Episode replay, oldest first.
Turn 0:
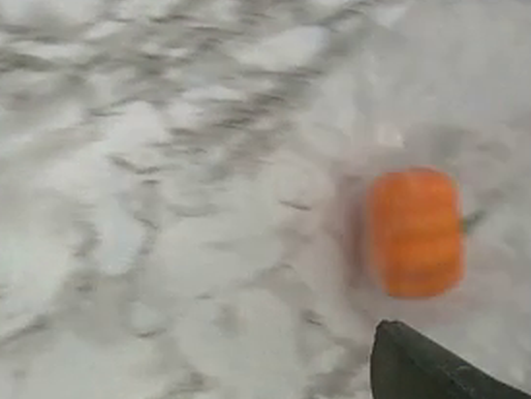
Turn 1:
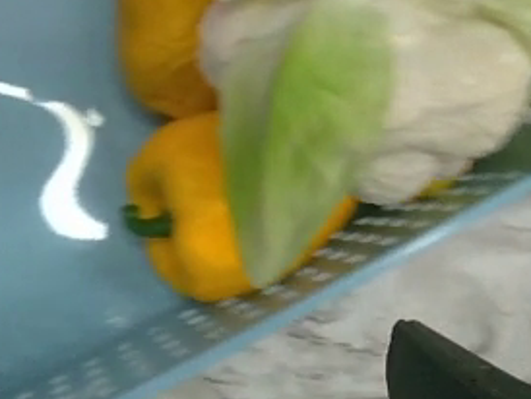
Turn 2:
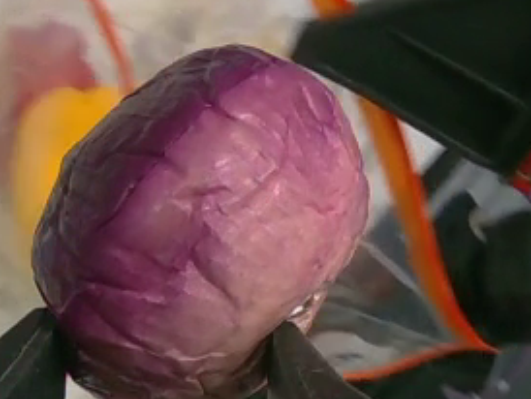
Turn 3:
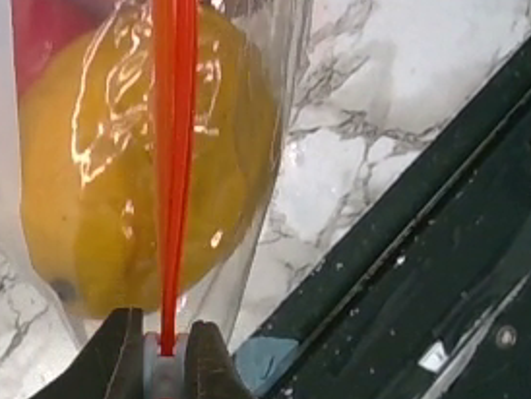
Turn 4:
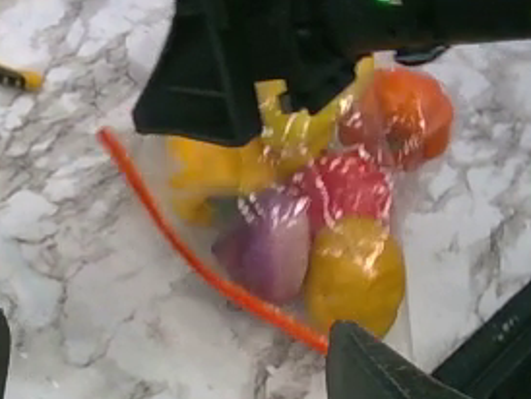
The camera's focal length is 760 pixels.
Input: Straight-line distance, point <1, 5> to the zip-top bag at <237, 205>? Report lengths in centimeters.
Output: approx. 25.8 centimeters
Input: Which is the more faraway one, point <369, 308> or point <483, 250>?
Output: point <483, 250>
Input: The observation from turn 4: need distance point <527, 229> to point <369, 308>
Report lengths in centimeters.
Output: approx. 24.8 centimeters
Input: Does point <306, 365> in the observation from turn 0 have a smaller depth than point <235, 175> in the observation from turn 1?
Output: no
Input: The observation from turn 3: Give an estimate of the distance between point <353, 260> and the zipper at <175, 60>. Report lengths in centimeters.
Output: approx. 26.7 centimeters
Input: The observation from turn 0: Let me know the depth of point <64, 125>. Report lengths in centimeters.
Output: approx. 40.1 centimeters
